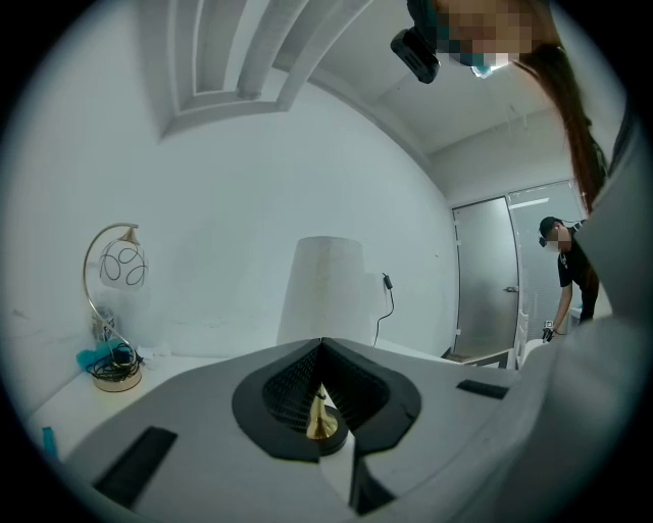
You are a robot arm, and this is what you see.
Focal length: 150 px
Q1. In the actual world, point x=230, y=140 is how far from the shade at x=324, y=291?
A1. about 79.2 cm

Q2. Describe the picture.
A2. A fisheye view over a gripper with black textured fingers shows a curved lamp and a pale tapered shade against a white wall, with two people on the right.

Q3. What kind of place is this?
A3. It is a plain indoor room with white walls and a white work surface.

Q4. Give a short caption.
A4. Gripper's view of lamps in a white room

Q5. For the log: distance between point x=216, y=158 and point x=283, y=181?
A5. about 30.7 cm

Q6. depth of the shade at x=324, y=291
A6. about 19.8 cm

